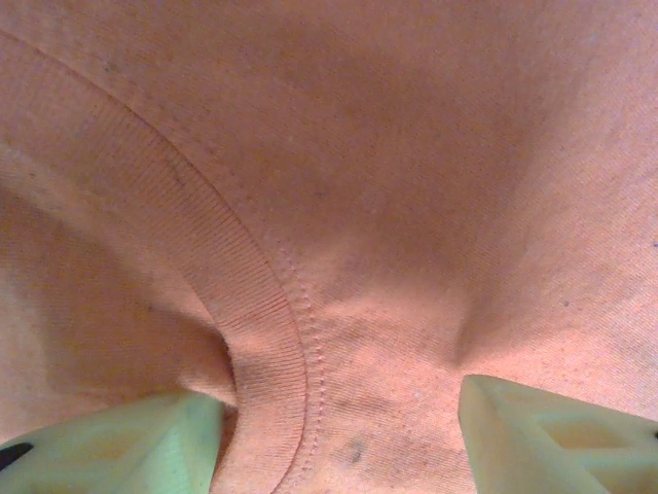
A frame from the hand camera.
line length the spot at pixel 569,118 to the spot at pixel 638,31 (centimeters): 2
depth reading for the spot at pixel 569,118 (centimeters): 8
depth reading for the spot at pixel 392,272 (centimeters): 9
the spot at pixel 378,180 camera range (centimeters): 8
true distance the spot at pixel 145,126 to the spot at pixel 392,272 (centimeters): 5
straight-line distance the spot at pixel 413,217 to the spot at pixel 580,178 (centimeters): 4
